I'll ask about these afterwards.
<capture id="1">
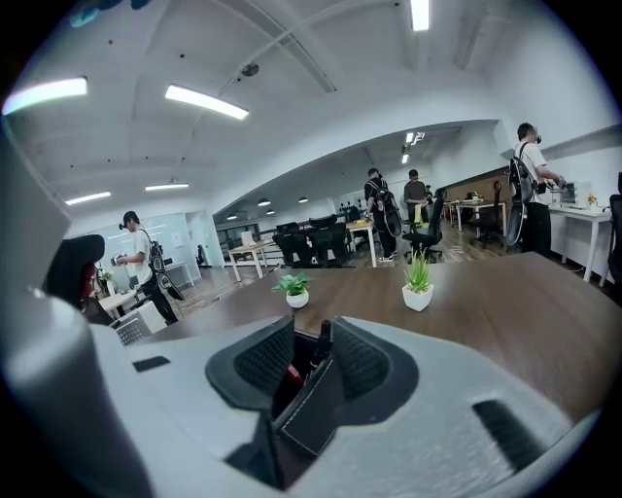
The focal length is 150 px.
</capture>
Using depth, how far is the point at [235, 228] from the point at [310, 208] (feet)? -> About 9.8 feet.
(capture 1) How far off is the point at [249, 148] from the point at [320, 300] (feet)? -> About 14.3 feet.
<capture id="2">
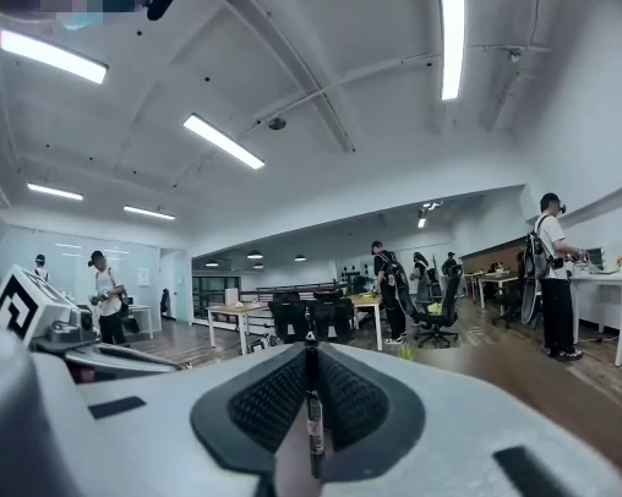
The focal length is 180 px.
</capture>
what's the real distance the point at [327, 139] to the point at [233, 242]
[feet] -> About 10.8 feet.
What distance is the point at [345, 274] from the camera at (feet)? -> About 17.6 feet.
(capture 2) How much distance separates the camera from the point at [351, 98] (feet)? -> About 7.1 feet.
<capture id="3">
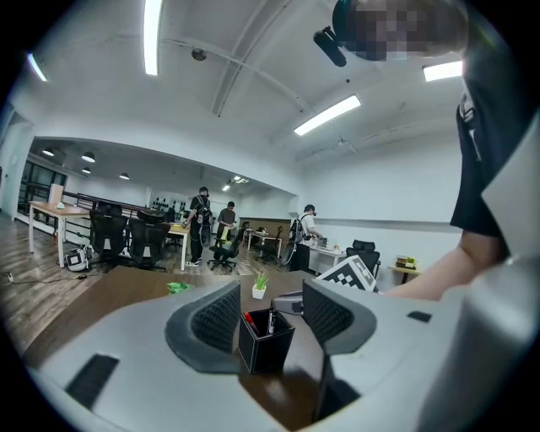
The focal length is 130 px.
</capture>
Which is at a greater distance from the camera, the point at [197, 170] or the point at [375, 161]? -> The point at [197, 170].
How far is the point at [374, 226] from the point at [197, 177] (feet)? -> About 19.5 feet.
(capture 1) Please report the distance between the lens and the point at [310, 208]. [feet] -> About 16.5 feet.
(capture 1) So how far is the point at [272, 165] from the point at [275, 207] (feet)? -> About 6.5 feet.
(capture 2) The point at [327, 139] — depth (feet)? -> About 10.1 feet.
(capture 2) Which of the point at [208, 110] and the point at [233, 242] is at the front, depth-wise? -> The point at [208, 110].
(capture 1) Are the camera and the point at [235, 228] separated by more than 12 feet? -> Yes.
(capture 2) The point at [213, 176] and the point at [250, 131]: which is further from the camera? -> The point at [213, 176].
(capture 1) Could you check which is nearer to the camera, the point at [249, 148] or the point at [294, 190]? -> The point at [249, 148].
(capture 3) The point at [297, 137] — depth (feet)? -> About 9.4 feet.
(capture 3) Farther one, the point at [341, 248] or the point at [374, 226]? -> The point at [341, 248].
